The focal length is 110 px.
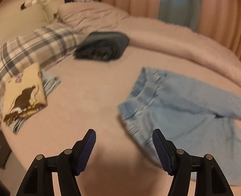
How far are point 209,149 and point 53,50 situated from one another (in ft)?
2.135

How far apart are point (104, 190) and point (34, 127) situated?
235 mm

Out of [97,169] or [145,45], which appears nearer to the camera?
[97,169]

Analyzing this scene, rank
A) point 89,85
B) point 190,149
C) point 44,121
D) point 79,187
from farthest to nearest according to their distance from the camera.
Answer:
point 89,85, point 44,121, point 190,149, point 79,187

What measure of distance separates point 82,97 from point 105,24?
68.8cm

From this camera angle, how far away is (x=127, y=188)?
0.462ft

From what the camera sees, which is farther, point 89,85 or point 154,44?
point 154,44

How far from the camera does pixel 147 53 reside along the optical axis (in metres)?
0.513

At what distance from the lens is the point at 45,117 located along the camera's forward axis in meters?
0.240

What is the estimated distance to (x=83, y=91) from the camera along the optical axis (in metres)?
0.316

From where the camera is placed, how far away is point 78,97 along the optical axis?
0.299 meters

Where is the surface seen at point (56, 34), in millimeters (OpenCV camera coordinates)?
(-341, -341, 418)

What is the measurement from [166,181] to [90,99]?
275mm

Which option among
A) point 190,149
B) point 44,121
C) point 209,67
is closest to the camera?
point 190,149

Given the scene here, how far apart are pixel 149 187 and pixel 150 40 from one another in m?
0.628

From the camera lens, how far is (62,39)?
41.7cm

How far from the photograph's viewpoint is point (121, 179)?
0.506 ft

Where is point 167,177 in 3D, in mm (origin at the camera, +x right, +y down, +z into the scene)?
(90, 155, 151)

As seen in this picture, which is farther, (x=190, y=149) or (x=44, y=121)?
(x=44, y=121)

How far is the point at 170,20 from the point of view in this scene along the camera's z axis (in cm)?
92.3

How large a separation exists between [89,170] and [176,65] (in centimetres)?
51.4

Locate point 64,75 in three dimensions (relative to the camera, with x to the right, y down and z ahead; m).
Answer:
(-0.218, -0.087, 0.368)

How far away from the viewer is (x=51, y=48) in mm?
366
